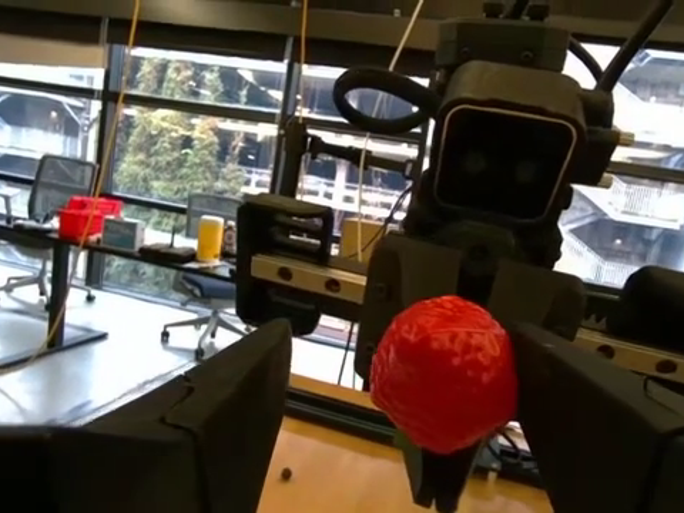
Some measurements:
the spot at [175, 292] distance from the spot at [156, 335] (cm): 39
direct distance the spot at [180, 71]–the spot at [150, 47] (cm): 28
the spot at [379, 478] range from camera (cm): 65
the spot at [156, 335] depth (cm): 324
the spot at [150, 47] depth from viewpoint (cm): 353
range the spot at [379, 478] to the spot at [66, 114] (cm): 408
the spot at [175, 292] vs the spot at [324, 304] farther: spot at [175, 292]
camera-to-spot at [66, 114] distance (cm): 373
